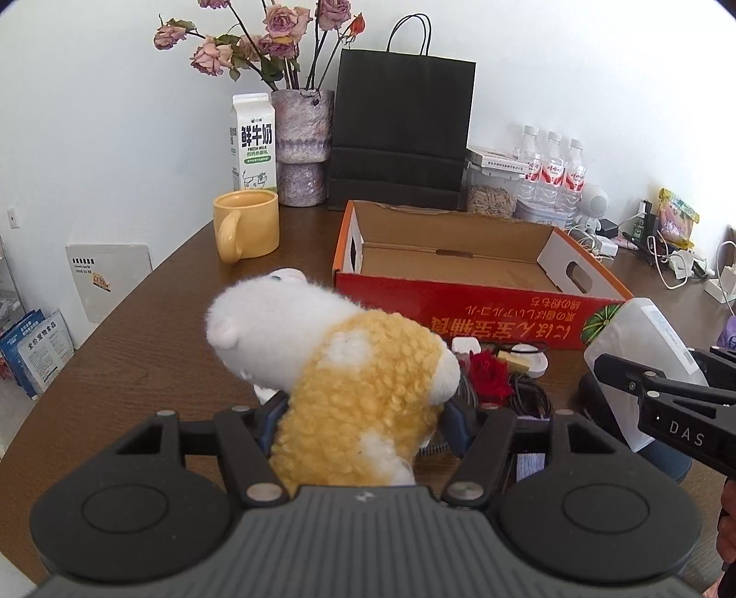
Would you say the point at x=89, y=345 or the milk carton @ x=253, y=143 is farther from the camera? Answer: That would be the milk carton @ x=253, y=143.
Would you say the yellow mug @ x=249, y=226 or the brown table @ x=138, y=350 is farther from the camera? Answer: That would be the yellow mug.
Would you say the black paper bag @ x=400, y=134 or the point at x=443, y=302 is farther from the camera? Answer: That would be the black paper bag @ x=400, y=134.
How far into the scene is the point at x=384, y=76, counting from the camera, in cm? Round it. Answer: I'd estimate 53 cm.
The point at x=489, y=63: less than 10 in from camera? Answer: No.
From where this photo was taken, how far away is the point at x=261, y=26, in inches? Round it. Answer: It's 21 in away.
